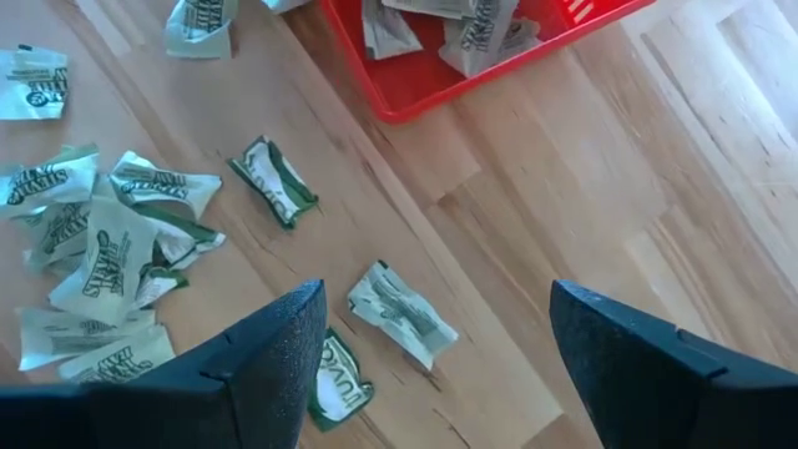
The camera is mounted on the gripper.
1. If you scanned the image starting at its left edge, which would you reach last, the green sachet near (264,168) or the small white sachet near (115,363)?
the green sachet
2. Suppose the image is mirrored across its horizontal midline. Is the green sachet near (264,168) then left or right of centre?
left
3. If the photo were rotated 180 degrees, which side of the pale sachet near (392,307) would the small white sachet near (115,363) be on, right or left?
right
